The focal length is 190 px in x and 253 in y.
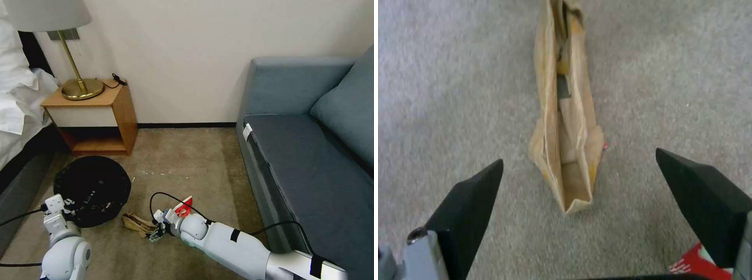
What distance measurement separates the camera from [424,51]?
26.1 centimetres

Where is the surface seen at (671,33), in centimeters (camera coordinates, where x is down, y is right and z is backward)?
(-10.3, 14.0, -25.2)

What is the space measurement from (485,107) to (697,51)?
26.9cm

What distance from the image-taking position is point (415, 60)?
0.257 m

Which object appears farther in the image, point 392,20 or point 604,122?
point 392,20

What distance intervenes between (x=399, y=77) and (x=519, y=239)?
0.750ft

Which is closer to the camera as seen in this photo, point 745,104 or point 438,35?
point 745,104

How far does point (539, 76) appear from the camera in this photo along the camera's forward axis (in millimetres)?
211

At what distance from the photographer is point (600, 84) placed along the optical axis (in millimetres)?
233

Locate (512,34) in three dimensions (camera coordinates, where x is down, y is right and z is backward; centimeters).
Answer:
(-10.6, -7.3, -26.3)

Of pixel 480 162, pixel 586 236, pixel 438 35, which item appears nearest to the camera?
pixel 586 236

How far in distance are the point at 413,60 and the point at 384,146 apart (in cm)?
9.4

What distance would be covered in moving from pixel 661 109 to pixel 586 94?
89mm

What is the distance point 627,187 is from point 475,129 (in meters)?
0.175

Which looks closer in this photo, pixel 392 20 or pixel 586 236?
pixel 586 236

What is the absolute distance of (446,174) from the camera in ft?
0.677

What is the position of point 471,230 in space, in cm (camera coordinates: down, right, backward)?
(3.3, -4.3, -8.8)

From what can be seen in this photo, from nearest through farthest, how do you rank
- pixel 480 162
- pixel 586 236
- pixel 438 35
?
1. pixel 586 236
2. pixel 480 162
3. pixel 438 35

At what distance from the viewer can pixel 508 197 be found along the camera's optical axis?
0.196 meters

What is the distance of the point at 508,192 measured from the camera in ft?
0.650

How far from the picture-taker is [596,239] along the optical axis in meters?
0.181

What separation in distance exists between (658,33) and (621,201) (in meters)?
0.178

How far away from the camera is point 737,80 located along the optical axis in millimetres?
226
